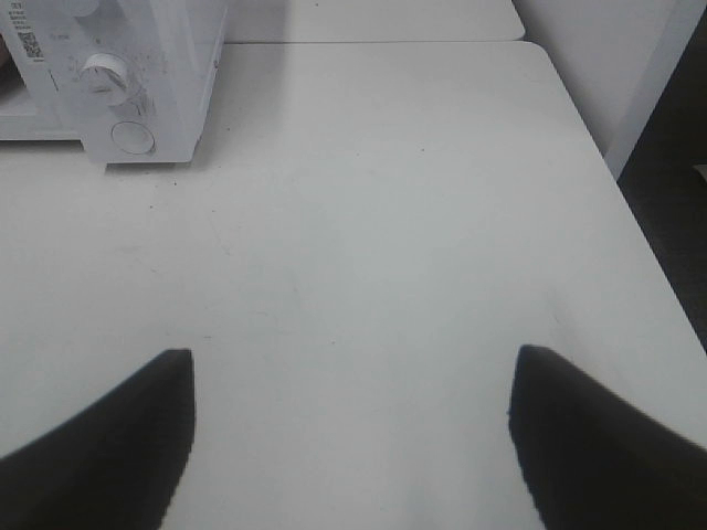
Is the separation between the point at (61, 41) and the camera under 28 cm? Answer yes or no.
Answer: no
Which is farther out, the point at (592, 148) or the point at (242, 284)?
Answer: the point at (592, 148)
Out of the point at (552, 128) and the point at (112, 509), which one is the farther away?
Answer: the point at (552, 128)
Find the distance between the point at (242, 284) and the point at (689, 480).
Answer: approximately 39.7 cm
